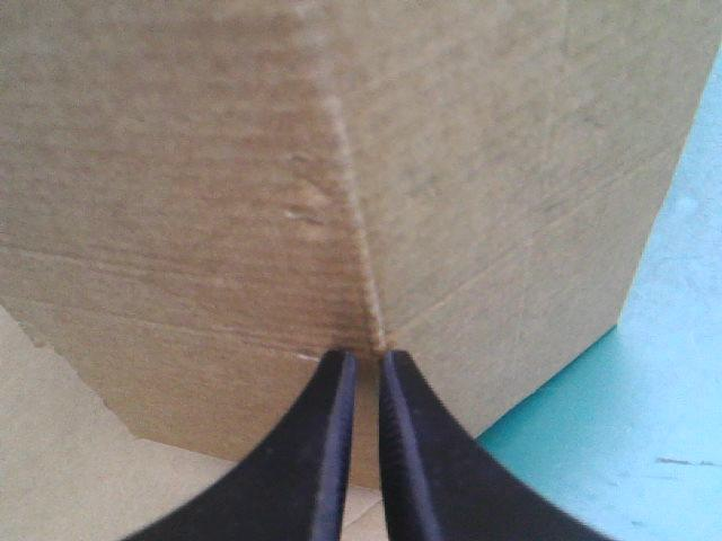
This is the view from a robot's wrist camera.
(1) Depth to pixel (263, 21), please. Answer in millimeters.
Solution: 72 mm
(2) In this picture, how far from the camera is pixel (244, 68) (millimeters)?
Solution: 78 mm
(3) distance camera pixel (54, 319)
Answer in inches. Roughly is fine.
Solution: 7 in
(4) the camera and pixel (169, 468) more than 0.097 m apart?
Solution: Yes
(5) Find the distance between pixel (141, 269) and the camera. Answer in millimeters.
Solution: 126 mm
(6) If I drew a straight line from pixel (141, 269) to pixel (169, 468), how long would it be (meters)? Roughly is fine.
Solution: 0.13 m
